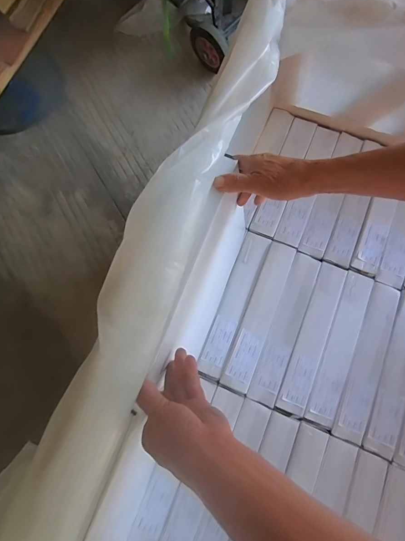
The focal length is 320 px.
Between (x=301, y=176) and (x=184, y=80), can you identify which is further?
(x=184, y=80)

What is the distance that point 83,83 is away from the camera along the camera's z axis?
141.5 cm

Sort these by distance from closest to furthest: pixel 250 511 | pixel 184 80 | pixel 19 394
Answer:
pixel 250 511 < pixel 19 394 < pixel 184 80

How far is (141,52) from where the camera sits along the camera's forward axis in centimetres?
139.3

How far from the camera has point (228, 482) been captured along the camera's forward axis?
0.940 ft

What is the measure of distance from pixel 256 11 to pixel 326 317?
576mm

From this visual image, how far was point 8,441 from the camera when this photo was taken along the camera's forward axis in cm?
118.1

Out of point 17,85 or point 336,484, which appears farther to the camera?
point 17,85

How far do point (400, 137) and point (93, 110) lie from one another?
1227mm

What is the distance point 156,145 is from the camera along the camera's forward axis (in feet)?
4.154

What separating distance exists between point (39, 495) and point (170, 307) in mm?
219

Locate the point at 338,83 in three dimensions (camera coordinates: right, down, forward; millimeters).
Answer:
(267, -366, 564)

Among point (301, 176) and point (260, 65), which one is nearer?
point (301, 176)

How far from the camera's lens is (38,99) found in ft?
4.642

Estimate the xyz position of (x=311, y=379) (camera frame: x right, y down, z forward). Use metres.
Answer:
(0.227, 0.217, 0.657)

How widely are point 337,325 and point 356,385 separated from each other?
0.120 metres

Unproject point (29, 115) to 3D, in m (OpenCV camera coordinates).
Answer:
(-0.727, -0.671, 1.405)

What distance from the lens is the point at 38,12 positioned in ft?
4.093

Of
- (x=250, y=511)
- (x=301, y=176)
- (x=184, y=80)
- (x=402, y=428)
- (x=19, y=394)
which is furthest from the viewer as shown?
(x=184, y=80)

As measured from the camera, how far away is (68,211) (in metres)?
1.284

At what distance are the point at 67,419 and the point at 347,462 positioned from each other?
526 millimetres

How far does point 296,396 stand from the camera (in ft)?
2.147

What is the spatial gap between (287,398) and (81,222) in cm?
98.3
